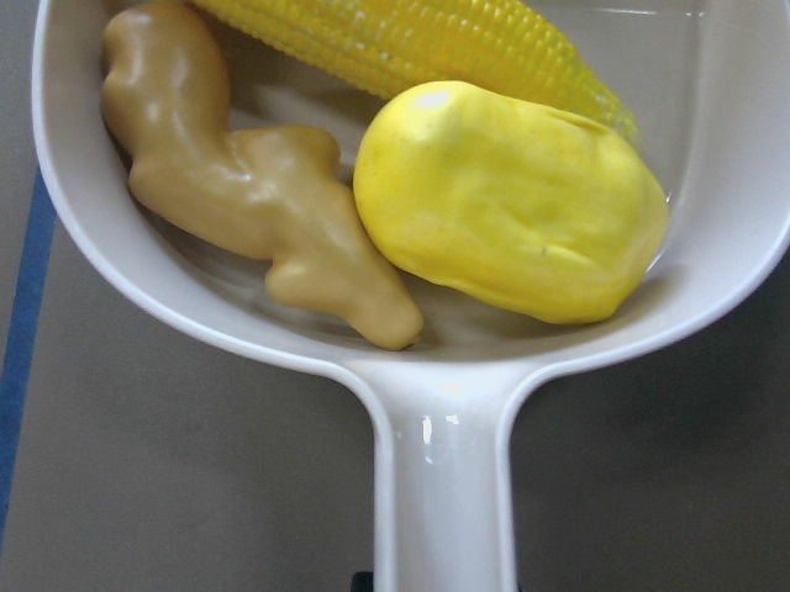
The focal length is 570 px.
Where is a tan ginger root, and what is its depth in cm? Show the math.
Pixel: (259, 194)
Edges: (105, 49), (417, 335)
Size in the image = sqrt((417 - 105)**2 + (335 - 49)**2) = 423 px
Real size ~ 12.5 cm
Depth = focal length * real size / size in the image = 570 * 12.5 / 423 = 16.8 cm
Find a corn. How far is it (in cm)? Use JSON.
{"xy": [388, 46], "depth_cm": 16.3}
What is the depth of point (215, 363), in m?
0.205
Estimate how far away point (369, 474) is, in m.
0.204
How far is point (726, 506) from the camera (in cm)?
20.7
